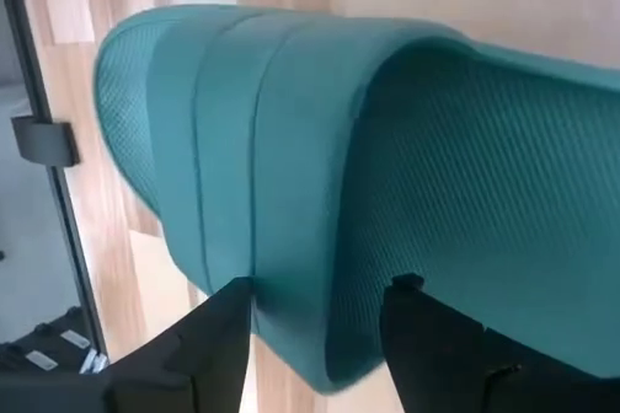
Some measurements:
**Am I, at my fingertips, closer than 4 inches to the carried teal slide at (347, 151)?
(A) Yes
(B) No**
A

